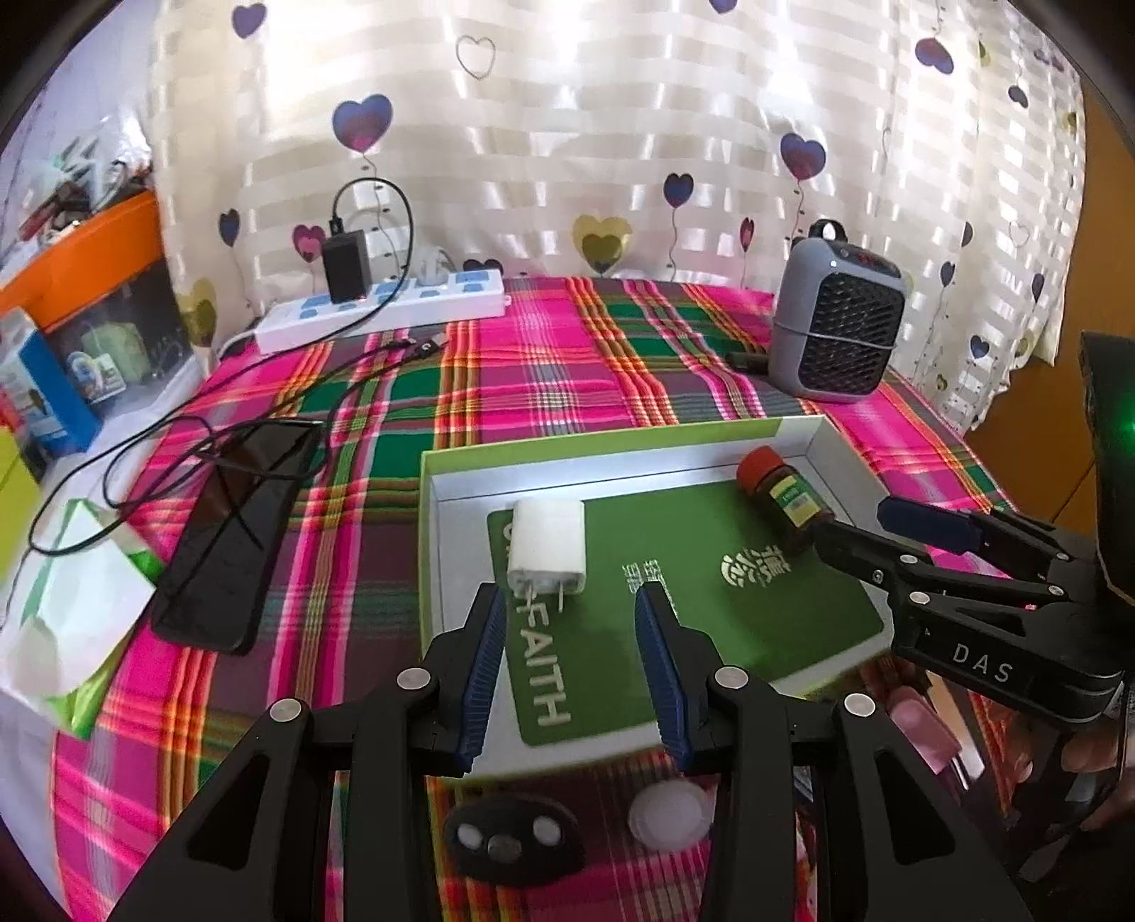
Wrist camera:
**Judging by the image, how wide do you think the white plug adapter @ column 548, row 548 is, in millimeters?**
Maybe 32 mm.

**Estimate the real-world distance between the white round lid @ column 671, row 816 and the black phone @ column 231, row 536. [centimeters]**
That's roughly 24.3 cm.

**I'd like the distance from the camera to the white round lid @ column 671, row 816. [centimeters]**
Roughly 11.0 cm from the viewpoint.

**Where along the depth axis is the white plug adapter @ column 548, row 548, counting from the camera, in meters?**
Looks like 0.181 m.

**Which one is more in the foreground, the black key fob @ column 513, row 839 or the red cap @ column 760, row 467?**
The black key fob is the nearer one.

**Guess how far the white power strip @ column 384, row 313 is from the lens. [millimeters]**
I'd say 355 mm.

